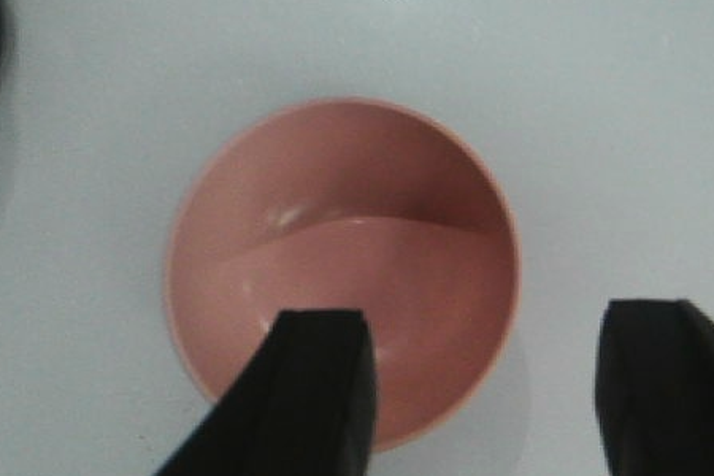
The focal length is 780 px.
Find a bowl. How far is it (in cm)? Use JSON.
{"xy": [341, 203], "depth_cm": 32.9}
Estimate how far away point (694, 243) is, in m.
0.356
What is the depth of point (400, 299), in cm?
33.0
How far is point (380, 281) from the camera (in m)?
0.331
